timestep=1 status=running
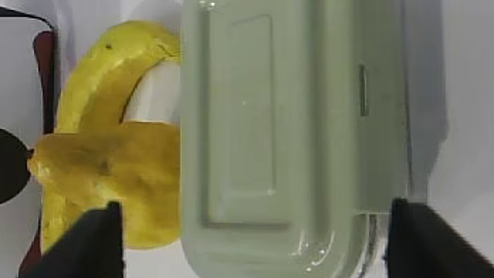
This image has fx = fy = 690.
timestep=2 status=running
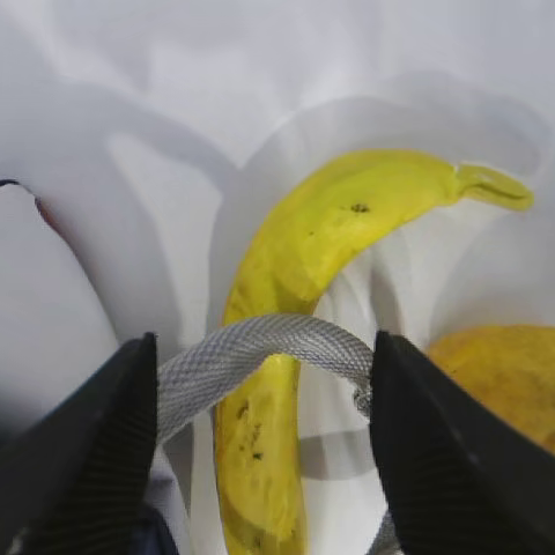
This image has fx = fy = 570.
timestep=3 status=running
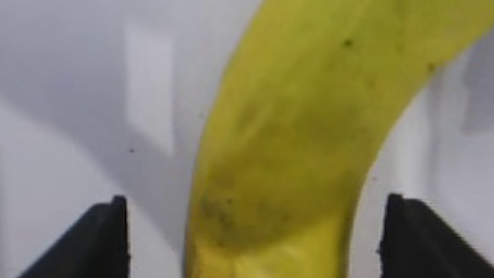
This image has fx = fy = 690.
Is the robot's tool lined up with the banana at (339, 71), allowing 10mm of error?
No
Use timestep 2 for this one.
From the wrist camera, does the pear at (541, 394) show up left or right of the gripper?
Right
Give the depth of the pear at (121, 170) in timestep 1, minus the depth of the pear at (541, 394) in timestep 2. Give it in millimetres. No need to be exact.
174mm
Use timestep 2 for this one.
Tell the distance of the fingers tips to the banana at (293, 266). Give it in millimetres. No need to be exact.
Approximately 64mm
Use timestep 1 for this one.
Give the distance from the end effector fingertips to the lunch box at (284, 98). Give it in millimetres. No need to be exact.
Approximately 133mm
